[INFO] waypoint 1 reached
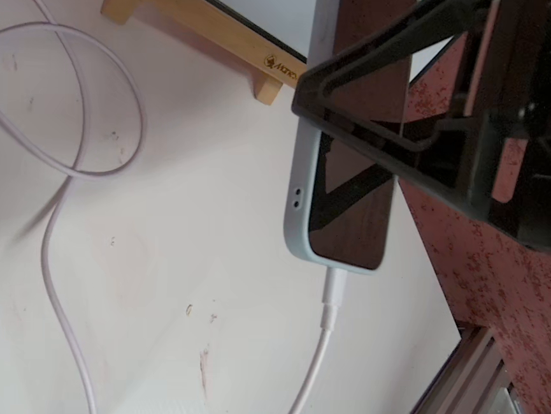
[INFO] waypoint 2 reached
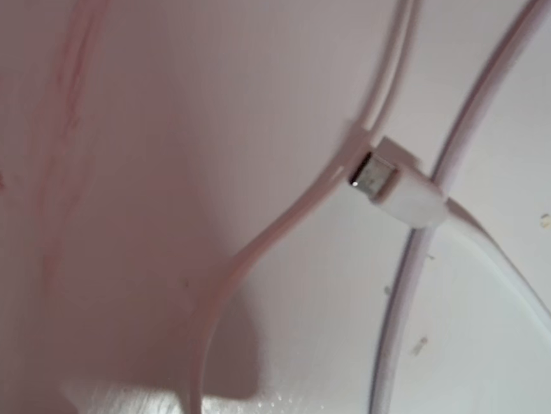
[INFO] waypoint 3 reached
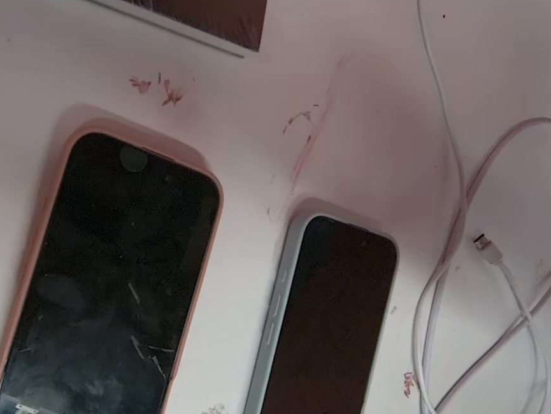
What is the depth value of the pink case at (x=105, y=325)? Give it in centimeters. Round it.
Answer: 17
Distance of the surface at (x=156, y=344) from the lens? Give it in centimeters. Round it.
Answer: 19
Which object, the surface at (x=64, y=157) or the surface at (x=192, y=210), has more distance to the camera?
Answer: surface at (x=192, y=210)
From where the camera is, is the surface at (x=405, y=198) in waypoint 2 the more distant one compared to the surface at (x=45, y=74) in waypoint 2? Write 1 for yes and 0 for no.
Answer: 1
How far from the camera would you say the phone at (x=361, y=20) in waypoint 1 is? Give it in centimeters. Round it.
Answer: 20
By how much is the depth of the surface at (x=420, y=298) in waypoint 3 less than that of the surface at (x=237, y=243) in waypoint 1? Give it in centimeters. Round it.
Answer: 5
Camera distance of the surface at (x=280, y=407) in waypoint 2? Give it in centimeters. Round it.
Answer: 11
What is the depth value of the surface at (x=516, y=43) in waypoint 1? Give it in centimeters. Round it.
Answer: 12
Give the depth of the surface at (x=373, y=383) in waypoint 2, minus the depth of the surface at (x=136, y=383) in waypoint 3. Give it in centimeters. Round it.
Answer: -6
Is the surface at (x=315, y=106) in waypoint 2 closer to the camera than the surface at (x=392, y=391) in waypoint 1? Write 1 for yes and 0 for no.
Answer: 1
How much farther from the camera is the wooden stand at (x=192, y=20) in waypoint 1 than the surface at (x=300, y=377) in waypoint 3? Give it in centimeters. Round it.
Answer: 7
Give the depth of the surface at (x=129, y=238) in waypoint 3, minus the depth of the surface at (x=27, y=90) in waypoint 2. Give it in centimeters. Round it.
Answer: 10
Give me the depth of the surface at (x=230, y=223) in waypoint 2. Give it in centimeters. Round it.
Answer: 10
